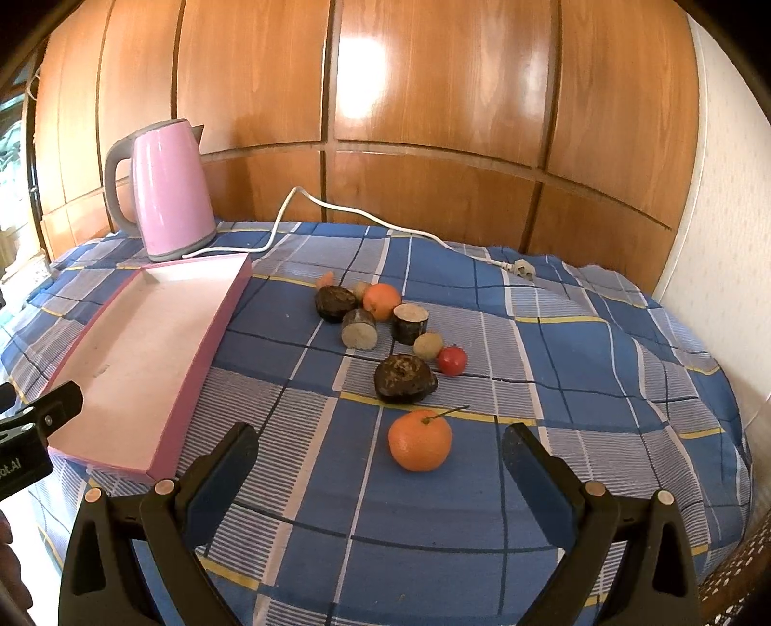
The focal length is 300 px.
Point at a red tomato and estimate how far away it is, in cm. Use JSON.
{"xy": [452, 359], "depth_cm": 23.7}
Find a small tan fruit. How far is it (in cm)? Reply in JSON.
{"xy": [428, 345], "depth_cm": 24.8}
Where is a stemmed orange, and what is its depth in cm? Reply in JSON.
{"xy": [420, 438], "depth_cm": 16.2}
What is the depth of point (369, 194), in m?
0.478
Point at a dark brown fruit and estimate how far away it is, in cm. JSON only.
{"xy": [406, 378], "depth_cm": 21.0}
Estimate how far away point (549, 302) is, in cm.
31.5
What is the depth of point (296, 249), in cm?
41.5
